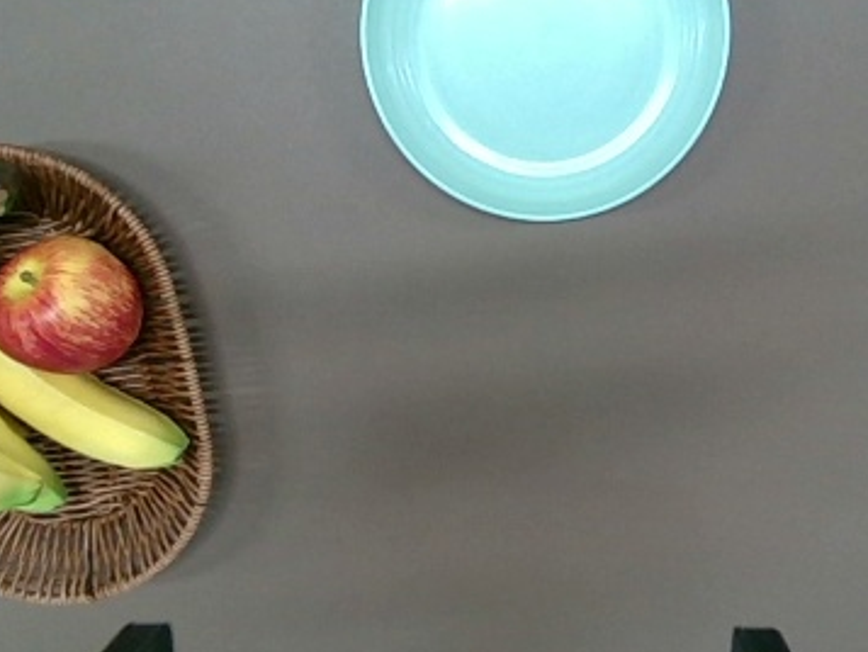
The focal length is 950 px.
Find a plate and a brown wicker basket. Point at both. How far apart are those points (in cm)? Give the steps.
Plate: pixel (543, 1), depth: about 51.8 cm
Brown wicker basket: pixel (122, 524), depth: about 58.1 cm
Gap in the image plane: about 39.9 cm
Depth gap = 58.1 - 51.8 = 6.3 cm
Total distance = sqrt(gap in the image plane^2 + depth gap^2) = sqrt(39.9^2 + 6.3^2) = 40.4 cm
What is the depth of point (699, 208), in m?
0.549
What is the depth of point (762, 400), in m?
0.576
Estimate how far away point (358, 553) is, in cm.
59.6
